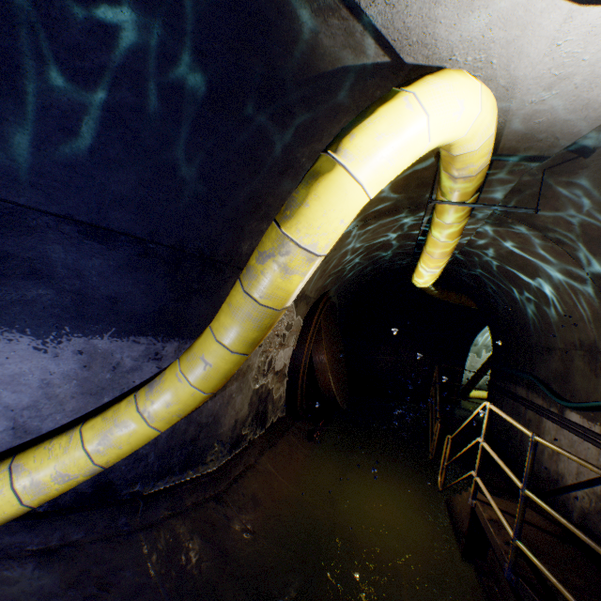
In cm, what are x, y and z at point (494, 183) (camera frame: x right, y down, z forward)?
(216, -130, 334)

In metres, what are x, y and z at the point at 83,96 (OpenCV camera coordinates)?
(-1.55, -1.46, 2.15)

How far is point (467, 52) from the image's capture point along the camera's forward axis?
1931 mm

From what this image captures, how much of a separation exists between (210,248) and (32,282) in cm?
147

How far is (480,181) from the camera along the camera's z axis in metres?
2.94

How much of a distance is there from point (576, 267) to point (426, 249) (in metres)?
1.86

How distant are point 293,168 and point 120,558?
3960 millimetres

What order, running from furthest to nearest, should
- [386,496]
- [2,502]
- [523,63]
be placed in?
[386,496] > [2,502] > [523,63]

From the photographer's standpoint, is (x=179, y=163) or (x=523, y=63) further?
(x=179, y=163)

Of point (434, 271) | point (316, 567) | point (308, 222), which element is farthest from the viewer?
point (434, 271)

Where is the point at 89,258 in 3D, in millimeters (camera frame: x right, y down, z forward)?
(-1811, -359, 2582)

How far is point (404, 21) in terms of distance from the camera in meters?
1.83

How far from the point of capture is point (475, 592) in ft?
11.5

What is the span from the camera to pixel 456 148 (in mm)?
2266

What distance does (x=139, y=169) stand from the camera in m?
2.50

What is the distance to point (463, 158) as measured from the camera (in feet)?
8.02

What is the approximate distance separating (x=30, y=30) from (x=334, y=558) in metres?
5.64

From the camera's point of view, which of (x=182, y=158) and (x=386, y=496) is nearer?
(x=182, y=158)

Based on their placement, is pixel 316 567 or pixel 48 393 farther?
pixel 316 567

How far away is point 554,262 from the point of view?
430cm

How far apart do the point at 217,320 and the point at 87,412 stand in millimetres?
1622

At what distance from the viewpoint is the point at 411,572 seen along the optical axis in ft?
12.4

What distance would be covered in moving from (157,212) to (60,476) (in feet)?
7.18
